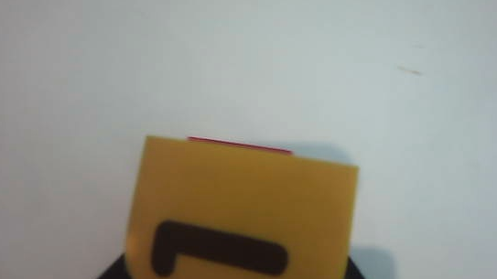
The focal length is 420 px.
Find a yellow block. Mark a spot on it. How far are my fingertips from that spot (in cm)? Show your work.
Where the fingertips would meet: at (239, 260), depth: about 9.6 cm
Yellow block: at (239, 236), depth: about 9.0 cm
Forward = object depth - fingertip depth = 9.0 - 9.6 = -0.6 cm
Right of the fingertips: about 0.1 cm
Down from the fingertips: about -0.7 cm
Total distance = sqrt(forward^2 + right^2 + down^2) = sqrt((-0.6)^2 + 0.1^2 + (-0.7)^2) = 0.9 cm
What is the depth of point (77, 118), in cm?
25.8
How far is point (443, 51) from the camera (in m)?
0.262
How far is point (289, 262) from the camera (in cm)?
8.8
